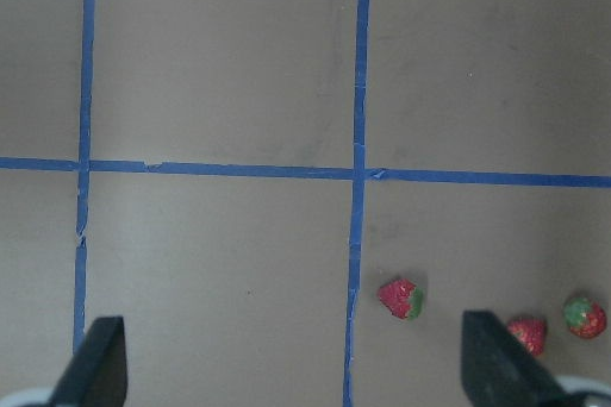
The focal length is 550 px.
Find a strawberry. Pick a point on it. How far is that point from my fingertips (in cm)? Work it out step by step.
Where the fingertips would meet: at (290, 326), depth ~ 16.0 cm
Strawberry: at (401, 295), depth ~ 46.0 cm
Ahead = object depth - fingertip depth = 46.0 - 16.0 = 30.0 cm
Right of the fingertips ~ 11.6 cm
Down from the fingertips ~ 8.2 cm
Straight-line distance = sqrt(ahead**2 + right**2 + down**2) = sqrt(30.0**2 + 11.6**2 + 8.2**2) = 33.2 cm
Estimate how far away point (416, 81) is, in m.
0.48
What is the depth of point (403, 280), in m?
0.47
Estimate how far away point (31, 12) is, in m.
0.49
